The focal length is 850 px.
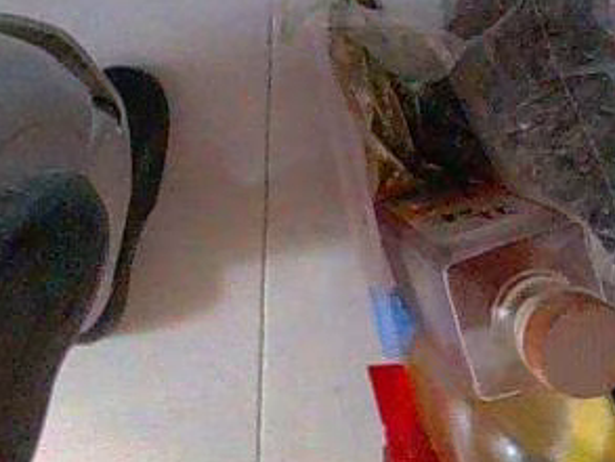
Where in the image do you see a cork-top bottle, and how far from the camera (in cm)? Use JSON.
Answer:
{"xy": [536, 324], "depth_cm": 29.3}

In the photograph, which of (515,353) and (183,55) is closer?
(515,353)

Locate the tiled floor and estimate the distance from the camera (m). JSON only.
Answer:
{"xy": [213, 271], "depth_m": 0.640}

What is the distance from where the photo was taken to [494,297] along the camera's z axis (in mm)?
343

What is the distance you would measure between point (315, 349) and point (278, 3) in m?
0.26

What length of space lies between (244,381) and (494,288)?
0.34 m

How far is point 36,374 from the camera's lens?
0.08 metres

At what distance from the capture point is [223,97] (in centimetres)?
62.4

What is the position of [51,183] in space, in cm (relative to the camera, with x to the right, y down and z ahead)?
(-2.7, -0.5, 9.1)

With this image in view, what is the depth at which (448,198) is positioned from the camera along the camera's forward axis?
410mm

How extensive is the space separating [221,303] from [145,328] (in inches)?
2.28

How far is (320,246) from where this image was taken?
64.5cm

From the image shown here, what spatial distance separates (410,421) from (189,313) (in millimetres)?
258

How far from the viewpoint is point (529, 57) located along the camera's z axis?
0.37 meters

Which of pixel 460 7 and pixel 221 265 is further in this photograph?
pixel 221 265

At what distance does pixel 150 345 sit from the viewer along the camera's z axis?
0.64 meters

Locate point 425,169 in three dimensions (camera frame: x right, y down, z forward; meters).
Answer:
(0.062, -0.033, 0.447)

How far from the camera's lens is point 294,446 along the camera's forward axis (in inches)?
25.89
